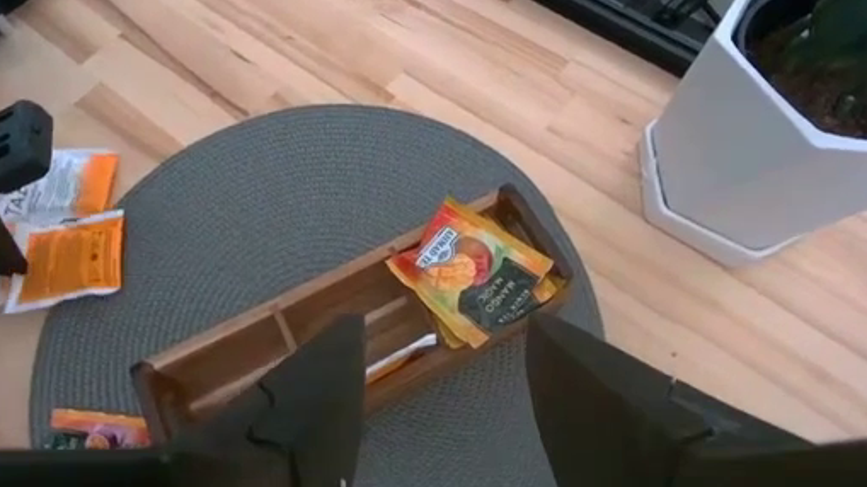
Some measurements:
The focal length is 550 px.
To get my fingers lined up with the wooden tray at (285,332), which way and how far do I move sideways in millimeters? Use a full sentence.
With respect to the gripper tips, the lateral displacement of the wooden tray at (285,332) is 77 mm left.
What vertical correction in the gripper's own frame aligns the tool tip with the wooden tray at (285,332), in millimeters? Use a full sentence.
The gripper's vertical error to the wooden tray at (285,332), expressed in its own frame, is 106 mm down.
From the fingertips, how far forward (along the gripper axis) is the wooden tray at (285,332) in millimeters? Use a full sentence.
The along-axis distance from the fingertips to the wooden tray at (285,332) works out to 185 mm.
